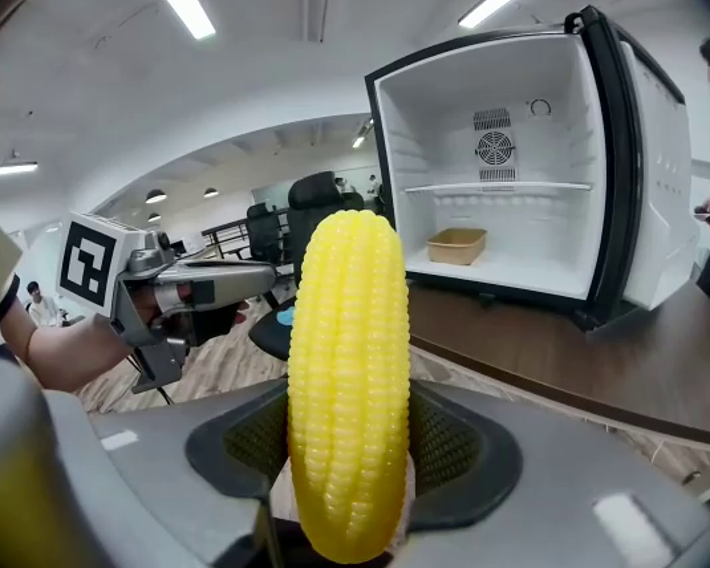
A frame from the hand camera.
Judging by eye, pixel (333, 236) is 0.10 m from the camera.
For pixel (238, 183) versus pixel (231, 125), closer to the camera is pixel (231, 125).
Pixel (215, 366) lies at roughly 1.43 m from the camera.
As for pixel (280, 128) and pixel (231, 207), the farther away is pixel (231, 207).
The range from the camera to pixel (355, 219) is 0.10 m.
